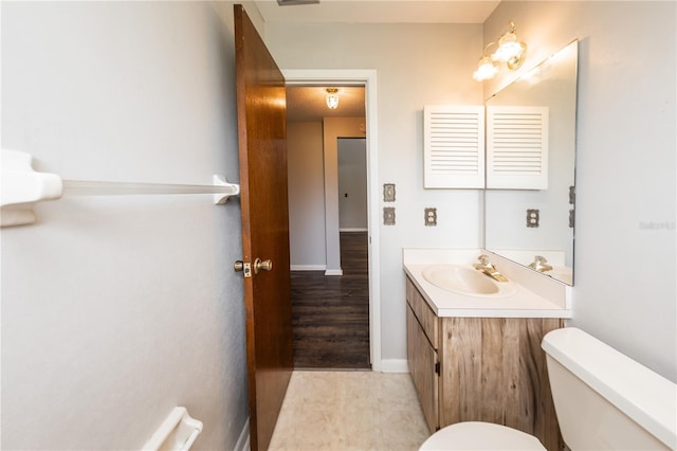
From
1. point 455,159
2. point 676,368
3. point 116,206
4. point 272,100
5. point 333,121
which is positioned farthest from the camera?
point 333,121

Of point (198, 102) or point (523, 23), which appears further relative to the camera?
point (523, 23)

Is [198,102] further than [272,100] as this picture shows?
No

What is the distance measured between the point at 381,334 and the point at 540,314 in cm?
106

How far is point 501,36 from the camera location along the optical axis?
5.02ft

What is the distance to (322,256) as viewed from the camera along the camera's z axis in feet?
14.7

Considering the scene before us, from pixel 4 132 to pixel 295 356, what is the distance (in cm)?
213

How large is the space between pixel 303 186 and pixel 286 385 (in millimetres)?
3049

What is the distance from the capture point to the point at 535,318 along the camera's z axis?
1183mm

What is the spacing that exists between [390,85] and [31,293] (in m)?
1.95

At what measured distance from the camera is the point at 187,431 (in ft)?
2.80

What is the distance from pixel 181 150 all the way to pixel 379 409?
1.69 metres

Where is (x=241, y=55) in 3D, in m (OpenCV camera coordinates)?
(-0.37, -0.64, 1.08)

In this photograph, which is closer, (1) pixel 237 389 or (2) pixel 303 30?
(1) pixel 237 389

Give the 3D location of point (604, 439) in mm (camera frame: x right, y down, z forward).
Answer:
(702, 565, 749)

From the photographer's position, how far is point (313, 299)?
134 inches

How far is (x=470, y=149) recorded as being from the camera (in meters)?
1.83

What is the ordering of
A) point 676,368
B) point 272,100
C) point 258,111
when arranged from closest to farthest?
point 676,368, point 258,111, point 272,100

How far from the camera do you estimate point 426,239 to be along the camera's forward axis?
6.36 feet

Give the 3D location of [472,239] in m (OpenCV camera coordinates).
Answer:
(0.91, 0.10, 1.93)

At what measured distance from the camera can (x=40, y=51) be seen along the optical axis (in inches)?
19.7

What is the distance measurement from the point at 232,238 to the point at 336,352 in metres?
1.43

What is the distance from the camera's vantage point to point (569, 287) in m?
1.17
